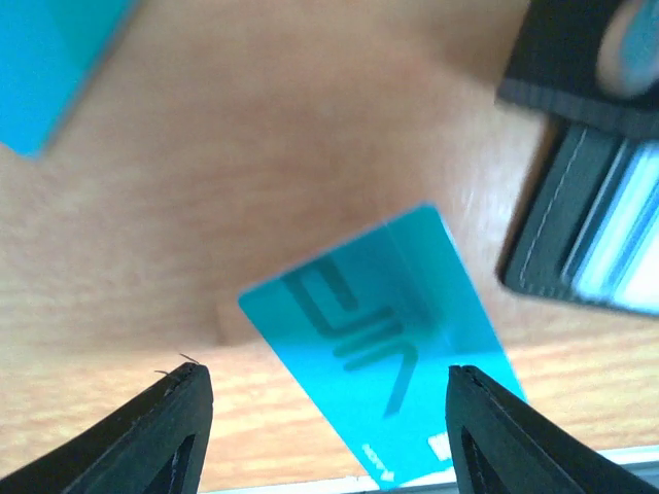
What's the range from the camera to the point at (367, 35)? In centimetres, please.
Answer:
I'd say 7.5 centimetres.
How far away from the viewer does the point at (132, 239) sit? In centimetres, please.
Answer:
Roughly 9.5 centimetres from the viewpoint.
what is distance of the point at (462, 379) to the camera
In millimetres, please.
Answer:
90 millimetres from the camera.
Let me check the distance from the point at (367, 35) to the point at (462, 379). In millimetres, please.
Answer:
It comes to 75 millimetres.
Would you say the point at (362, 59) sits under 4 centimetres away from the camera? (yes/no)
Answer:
no
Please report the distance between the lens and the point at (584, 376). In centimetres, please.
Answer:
Maybe 11.0 centimetres.
